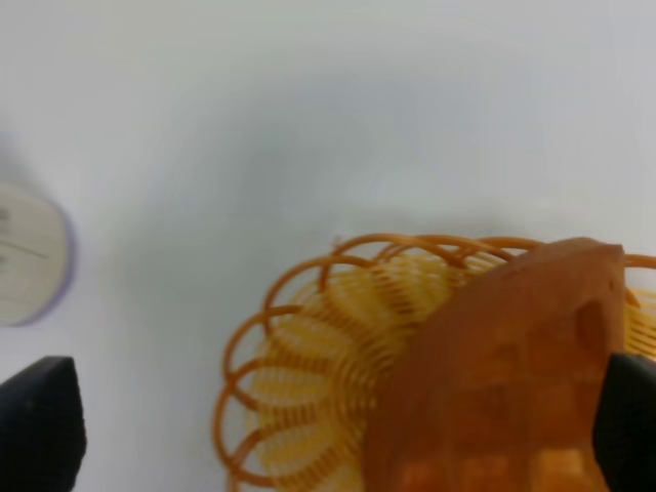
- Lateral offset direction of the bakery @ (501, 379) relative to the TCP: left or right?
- I'm going with right.
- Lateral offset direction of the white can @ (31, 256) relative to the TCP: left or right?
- I'm going with left.
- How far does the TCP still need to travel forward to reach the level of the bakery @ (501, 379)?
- 4.9 centimeters along the approach axis.
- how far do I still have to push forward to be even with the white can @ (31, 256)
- 16.4 centimeters forward.
